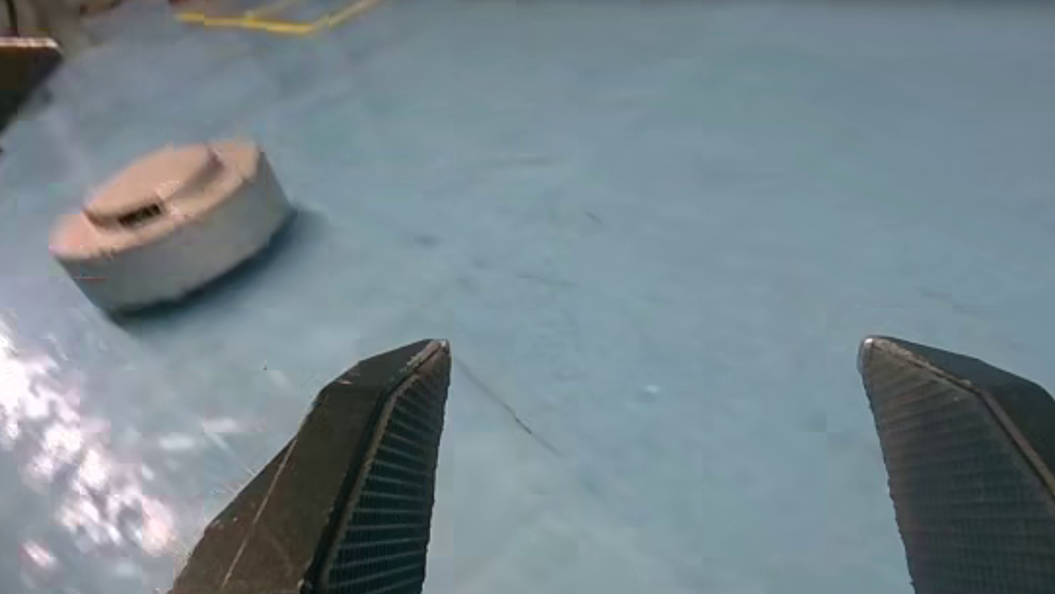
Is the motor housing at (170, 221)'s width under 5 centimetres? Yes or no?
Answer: No
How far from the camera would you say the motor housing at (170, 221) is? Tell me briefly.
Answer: The motor housing at (170, 221) appears at a camera distance of 31.5 centimetres.
